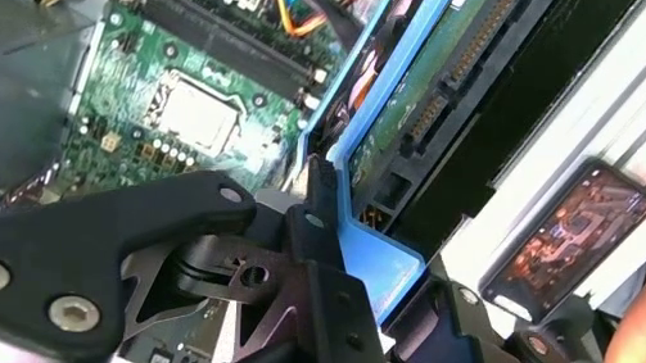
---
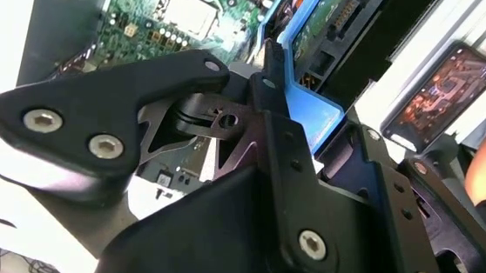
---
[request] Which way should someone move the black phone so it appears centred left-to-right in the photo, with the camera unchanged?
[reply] Left.
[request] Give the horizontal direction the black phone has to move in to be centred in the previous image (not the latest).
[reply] Left.
